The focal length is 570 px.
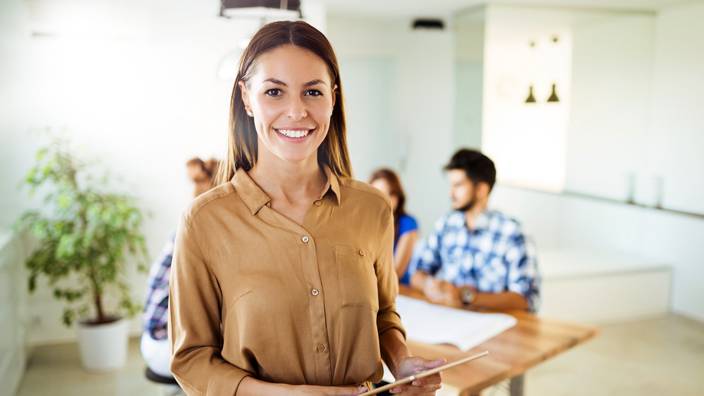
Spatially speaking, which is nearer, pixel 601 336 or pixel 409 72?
pixel 601 336

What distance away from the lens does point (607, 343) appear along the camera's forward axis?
13.3 ft

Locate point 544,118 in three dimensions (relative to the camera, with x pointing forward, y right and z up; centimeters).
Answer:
(471, 158, 65)

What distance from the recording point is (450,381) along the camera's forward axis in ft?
5.27

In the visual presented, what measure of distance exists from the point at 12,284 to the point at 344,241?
9.94 ft

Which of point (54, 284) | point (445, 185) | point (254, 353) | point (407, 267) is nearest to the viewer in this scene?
point (254, 353)

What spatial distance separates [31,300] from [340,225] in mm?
3680

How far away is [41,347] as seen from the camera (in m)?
4.04

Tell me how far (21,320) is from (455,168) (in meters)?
2.83

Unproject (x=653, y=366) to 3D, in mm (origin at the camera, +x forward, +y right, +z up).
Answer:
(3660, 1922, -1073)

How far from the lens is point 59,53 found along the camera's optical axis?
385cm

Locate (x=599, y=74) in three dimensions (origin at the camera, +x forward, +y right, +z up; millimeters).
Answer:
(4586, 1976, 989)

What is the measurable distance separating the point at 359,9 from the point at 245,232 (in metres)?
4.28

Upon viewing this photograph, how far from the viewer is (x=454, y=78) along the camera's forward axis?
5.29m

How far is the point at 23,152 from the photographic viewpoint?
12.6 feet

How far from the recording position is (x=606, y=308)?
4461 millimetres

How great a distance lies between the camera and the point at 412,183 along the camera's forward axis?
593cm

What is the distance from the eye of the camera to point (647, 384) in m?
3.39

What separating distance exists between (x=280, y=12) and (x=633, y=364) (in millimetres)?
3121

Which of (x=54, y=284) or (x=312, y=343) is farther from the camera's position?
(x=54, y=284)

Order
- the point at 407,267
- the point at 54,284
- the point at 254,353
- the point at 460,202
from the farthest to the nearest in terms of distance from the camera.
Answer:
the point at 54,284, the point at 407,267, the point at 460,202, the point at 254,353

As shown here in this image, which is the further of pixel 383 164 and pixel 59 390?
pixel 383 164

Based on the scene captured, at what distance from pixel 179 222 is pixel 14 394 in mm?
2923
